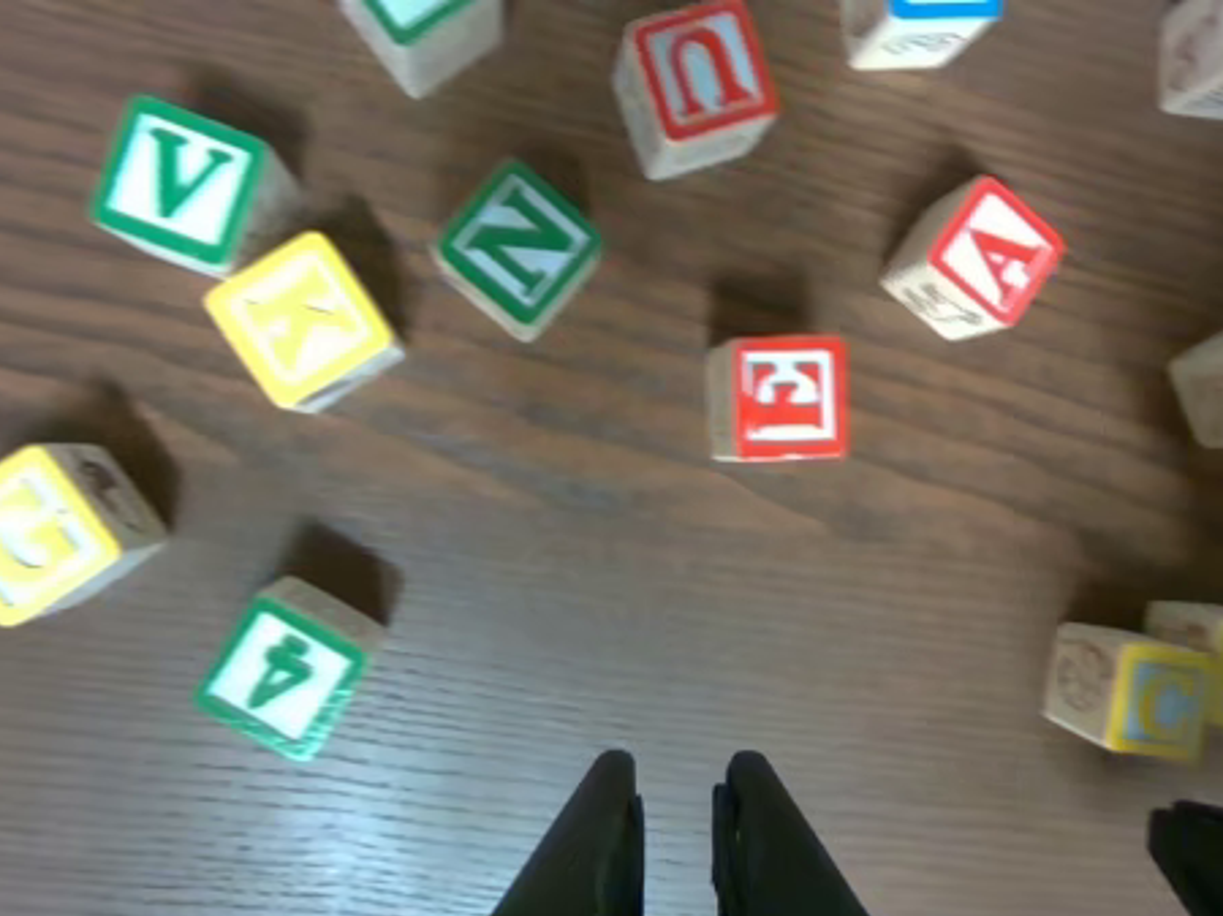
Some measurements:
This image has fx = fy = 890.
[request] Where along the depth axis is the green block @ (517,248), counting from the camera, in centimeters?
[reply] 20.6
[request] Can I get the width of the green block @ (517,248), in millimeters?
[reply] 31
